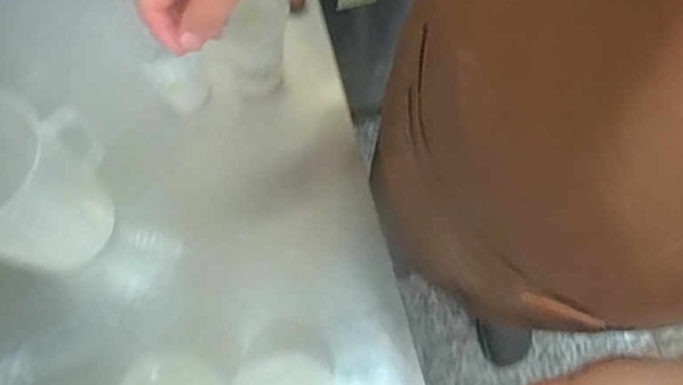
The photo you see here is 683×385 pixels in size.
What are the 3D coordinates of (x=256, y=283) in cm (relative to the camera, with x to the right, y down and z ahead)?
(-9.5, 10.1, 61.6)

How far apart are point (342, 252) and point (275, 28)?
258mm

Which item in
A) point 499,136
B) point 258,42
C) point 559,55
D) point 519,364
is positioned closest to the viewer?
point 559,55

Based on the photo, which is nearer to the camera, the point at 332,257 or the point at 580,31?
the point at 580,31

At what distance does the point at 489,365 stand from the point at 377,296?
86.1 cm

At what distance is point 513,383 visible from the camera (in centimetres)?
135.4

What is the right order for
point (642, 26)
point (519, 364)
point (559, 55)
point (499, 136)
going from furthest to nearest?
point (519, 364) > point (499, 136) > point (559, 55) > point (642, 26)

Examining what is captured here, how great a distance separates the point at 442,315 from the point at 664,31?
4.059 feet

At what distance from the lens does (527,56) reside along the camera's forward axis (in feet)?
0.836

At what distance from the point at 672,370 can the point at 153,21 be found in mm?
475

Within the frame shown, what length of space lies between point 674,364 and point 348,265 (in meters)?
0.318

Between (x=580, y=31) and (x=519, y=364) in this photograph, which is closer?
(x=580, y=31)

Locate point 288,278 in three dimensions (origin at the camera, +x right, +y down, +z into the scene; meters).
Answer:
(-0.060, 0.096, 0.622)

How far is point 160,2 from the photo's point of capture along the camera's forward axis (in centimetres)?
39.5

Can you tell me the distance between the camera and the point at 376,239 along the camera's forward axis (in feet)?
2.111

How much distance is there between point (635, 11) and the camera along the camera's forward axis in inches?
8.28

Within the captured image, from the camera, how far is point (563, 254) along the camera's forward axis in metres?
0.339

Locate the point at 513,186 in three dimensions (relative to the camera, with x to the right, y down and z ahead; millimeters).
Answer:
(100, -4, 326)

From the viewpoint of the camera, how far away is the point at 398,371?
1.935 feet

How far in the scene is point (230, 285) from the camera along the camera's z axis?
24.41 inches

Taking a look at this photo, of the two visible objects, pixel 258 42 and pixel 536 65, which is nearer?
pixel 536 65

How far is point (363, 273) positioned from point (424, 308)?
0.816m

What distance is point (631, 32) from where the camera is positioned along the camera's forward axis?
0.217 m
